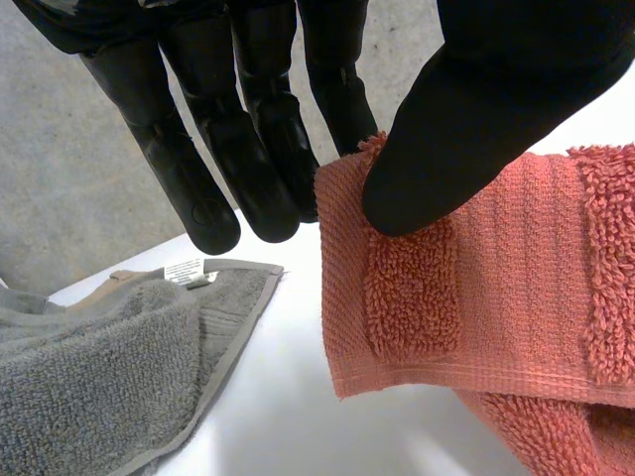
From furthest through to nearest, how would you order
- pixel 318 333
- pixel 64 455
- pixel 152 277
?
pixel 152 277 → pixel 318 333 → pixel 64 455

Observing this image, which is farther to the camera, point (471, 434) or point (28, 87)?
point (28, 87)

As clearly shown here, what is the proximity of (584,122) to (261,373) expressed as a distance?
16.34 inches

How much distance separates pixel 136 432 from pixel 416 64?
667 mm

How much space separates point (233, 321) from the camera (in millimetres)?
284

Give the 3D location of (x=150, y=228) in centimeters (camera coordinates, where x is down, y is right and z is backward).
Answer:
(-2.0, -26.5, -61.3)

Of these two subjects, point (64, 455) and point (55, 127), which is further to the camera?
point (55, 127)

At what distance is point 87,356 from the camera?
0.652 ft

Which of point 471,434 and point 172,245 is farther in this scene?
point 172,245

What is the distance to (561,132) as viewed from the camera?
1.340ft

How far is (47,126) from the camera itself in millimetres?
533

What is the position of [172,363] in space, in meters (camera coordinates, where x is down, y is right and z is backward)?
(0.068, -0.082, -0.217)

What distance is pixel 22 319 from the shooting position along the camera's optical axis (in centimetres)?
33.8

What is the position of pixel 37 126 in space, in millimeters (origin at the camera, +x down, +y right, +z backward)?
(-158, -386, -530)

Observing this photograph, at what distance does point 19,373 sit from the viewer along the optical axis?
185 millimetres

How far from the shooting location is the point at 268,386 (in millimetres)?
223

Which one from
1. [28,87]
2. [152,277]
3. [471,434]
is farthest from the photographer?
[28,87]

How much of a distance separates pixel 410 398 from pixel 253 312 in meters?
0.144

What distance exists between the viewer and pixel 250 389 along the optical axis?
8.88 inches

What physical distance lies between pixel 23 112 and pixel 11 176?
9.0 cm

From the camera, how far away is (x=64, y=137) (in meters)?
0.543

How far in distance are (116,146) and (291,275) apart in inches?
15.49

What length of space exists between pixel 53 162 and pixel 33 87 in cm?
9.8
